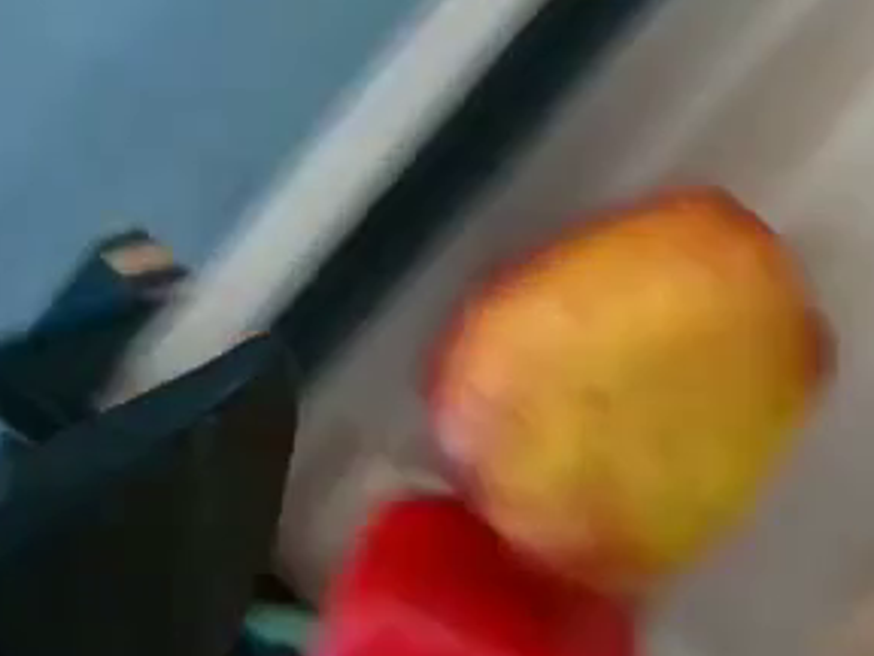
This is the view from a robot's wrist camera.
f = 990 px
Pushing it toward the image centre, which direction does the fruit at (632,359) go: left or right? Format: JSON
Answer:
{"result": "left"}
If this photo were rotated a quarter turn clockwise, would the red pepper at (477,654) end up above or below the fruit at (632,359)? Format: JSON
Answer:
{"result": "above"}
